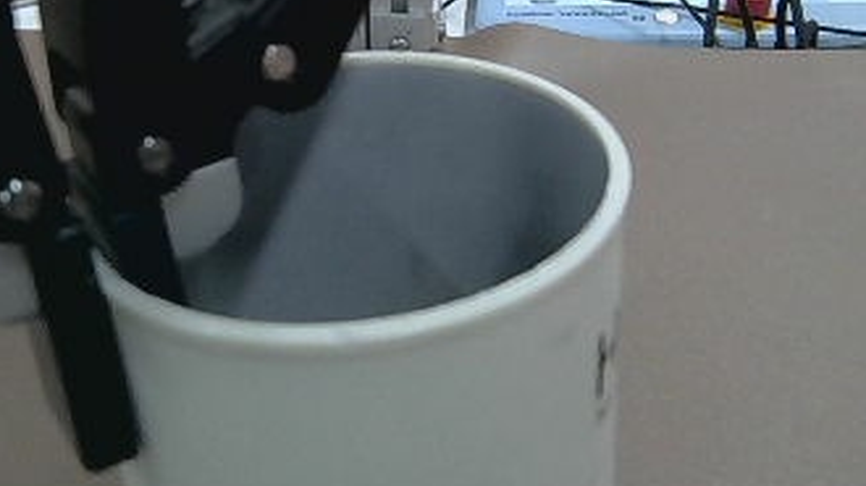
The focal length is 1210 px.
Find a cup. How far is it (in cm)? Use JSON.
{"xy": [371, 474], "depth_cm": 16.6}
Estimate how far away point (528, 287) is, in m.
0.163
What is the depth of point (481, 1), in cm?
84.8
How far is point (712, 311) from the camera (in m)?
0.425
